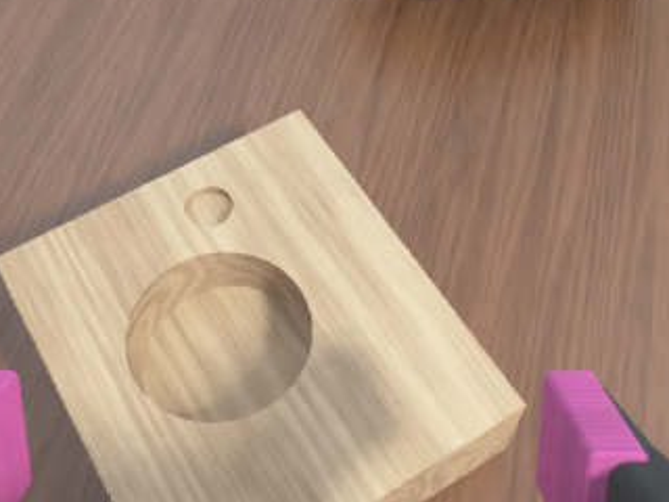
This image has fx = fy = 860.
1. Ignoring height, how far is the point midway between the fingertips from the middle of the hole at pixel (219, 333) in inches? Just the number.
2
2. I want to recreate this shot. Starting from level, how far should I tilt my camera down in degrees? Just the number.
60
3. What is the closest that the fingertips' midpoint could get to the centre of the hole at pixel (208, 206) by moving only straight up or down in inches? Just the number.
3
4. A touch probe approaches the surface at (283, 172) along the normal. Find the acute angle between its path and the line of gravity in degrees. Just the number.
0
